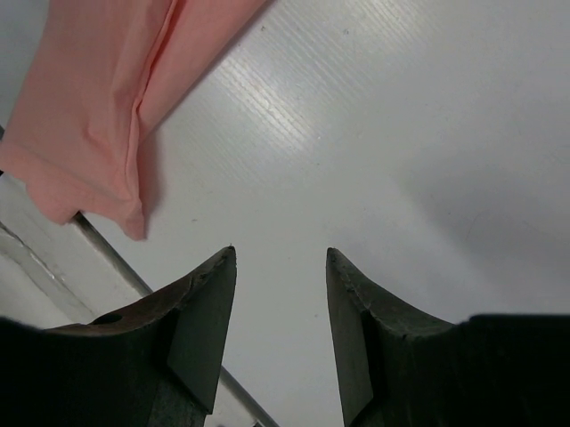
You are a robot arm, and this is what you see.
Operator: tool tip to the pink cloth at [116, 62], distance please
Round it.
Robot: 26 centimetres
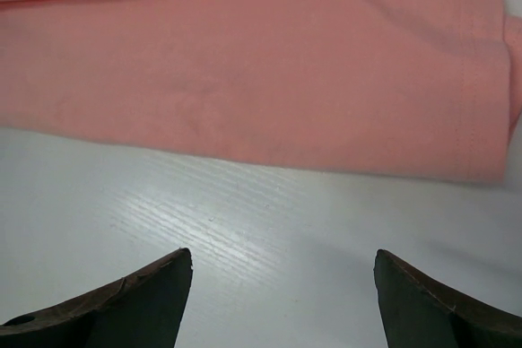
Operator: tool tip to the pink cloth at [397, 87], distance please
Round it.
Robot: 13 centimetres
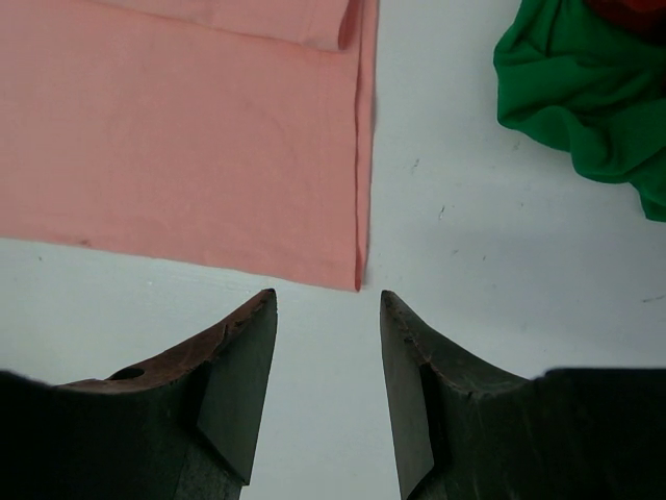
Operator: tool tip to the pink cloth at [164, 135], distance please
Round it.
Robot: 21 centimetres
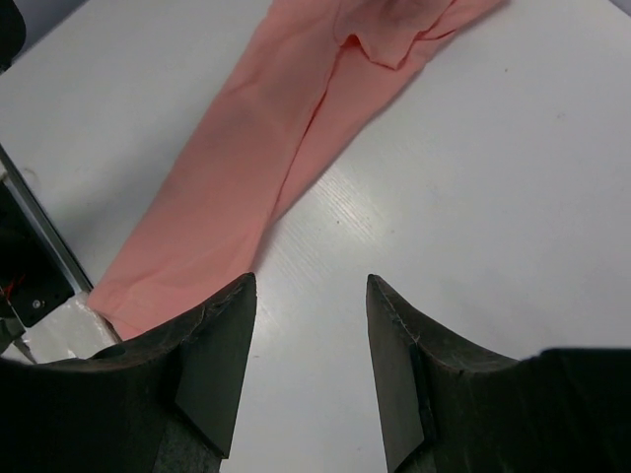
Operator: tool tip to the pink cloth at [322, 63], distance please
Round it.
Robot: 41 centimetres
